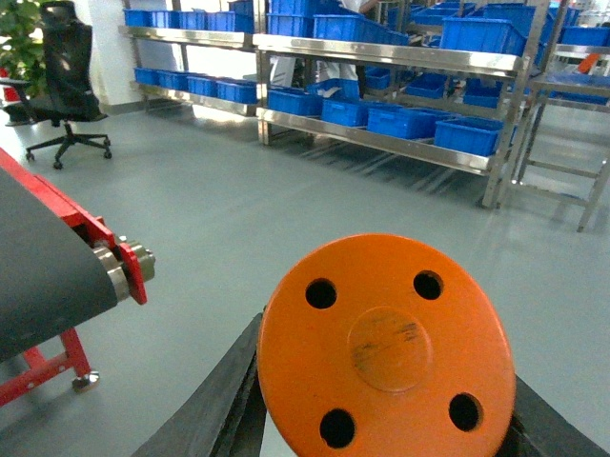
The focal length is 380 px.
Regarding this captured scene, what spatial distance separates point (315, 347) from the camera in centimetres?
6.8

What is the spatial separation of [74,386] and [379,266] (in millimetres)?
1490

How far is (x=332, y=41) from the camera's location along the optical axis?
2.536m

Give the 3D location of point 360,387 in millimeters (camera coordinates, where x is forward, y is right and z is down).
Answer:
(65, 8, 26)

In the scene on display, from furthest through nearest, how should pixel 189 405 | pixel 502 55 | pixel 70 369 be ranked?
pixel 502 55 > pixel 70 369 > pixel 189 405

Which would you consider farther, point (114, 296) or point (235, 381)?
point (114, 296)

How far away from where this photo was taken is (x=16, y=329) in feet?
1.451

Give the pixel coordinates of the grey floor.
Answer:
[315, 219]

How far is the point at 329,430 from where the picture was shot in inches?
2.59

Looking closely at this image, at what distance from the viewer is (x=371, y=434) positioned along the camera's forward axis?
6.4 cm

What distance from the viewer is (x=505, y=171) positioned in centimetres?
242.6

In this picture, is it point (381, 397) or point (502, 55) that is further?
point (502, 55)

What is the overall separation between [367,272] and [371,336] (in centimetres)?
1.2

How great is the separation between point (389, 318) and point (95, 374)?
1.465m

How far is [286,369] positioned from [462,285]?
3.6 cm

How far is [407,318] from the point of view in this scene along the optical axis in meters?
0.069

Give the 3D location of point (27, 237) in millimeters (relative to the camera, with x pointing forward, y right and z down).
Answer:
(541, -404, 0)

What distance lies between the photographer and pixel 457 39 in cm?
209.2
